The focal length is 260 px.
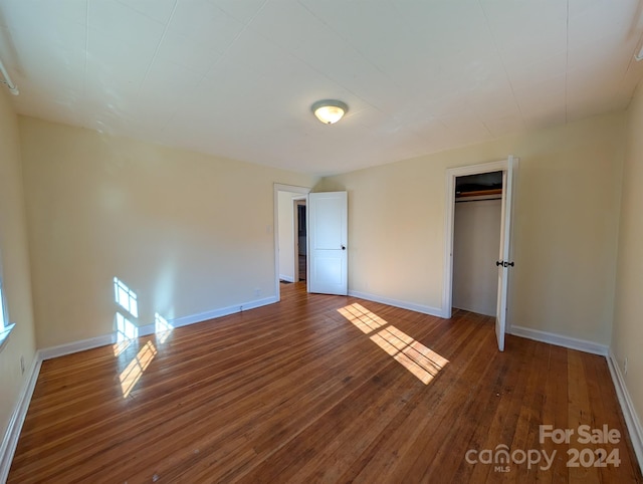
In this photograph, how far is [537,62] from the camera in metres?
1.75

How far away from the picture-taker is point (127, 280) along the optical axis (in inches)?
123

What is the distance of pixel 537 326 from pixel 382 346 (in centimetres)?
189

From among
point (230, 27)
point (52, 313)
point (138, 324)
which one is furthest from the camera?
point (138, 324)

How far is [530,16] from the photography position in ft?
4.49

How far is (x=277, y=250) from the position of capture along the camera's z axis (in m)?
4.70

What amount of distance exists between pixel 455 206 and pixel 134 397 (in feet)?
15.1

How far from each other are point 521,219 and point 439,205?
1.00m

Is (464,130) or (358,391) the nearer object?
(358,391)

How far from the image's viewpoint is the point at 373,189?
459 cm

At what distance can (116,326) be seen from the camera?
307 centimetres

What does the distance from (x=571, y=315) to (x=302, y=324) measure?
315 centimetres

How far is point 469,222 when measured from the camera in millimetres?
4047

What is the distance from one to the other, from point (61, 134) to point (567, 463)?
195 inches

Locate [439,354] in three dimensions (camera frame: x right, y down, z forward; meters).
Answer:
(1.27, 1.21, 2.74)

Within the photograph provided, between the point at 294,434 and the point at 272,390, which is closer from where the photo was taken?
the point at 294,434

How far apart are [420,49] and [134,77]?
201 cm

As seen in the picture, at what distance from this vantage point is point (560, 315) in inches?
114

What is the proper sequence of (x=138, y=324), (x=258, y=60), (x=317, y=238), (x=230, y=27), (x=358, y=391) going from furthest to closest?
(x=317, y=238)
(x=138, y=324)
(x=358, y=391)
(x=258, y=60)
(x=230, y=27)

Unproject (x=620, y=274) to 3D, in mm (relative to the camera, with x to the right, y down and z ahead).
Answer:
(2784, 304, 2383)

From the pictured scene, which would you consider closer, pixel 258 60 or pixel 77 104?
pixel 258 60

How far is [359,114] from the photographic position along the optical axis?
249 cm

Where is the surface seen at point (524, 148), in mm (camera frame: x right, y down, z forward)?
(2407, -1111, 3027)
